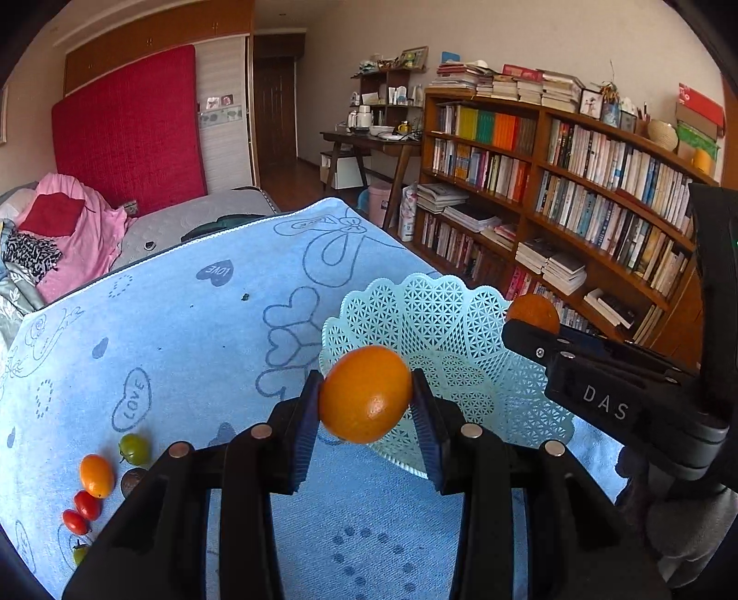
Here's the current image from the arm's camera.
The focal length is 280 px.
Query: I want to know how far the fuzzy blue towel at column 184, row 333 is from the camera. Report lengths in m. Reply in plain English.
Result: Roughly 0.289 meters.
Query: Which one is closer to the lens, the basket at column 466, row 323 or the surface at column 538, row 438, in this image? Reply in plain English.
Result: It's the surface at column 538, row 438.
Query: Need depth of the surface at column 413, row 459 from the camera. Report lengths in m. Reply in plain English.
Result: Somewhere near 0.146 meters.
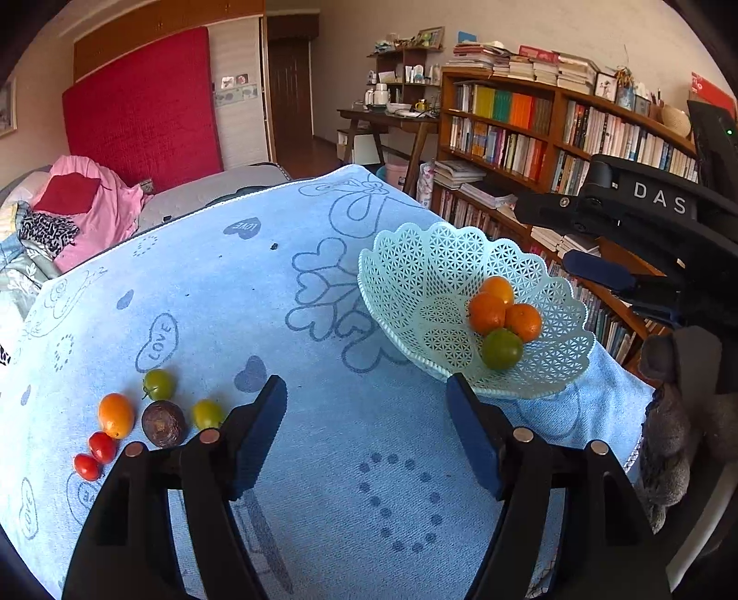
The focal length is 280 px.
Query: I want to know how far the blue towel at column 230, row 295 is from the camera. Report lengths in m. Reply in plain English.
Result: Roughly 0.296 meters.
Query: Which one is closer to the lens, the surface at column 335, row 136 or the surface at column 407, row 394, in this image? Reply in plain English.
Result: It's the surface at column 407, row 394.
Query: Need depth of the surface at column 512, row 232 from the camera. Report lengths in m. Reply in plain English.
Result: Somewhere near 1.361 meters.
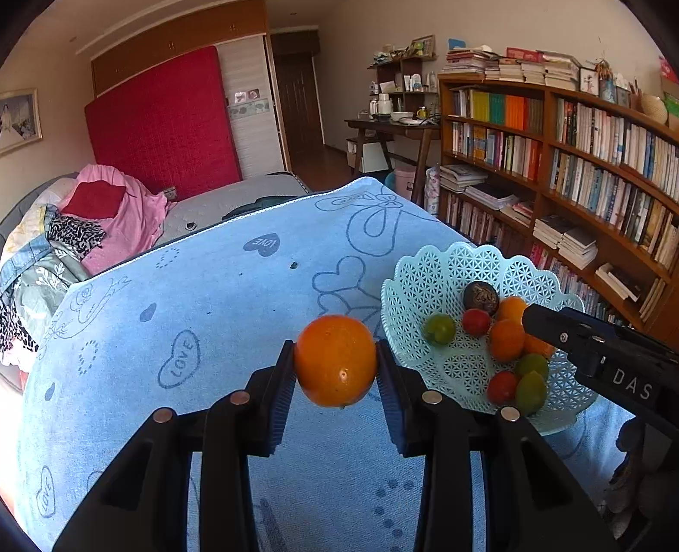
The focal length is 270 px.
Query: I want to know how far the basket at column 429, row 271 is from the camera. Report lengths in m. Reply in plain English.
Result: Roughly 0.261 meters.
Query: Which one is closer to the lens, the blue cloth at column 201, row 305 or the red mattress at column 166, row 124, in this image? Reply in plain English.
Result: It's the blue cloth.
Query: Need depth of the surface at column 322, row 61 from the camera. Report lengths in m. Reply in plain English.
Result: Somewhere near 3.672 meters.
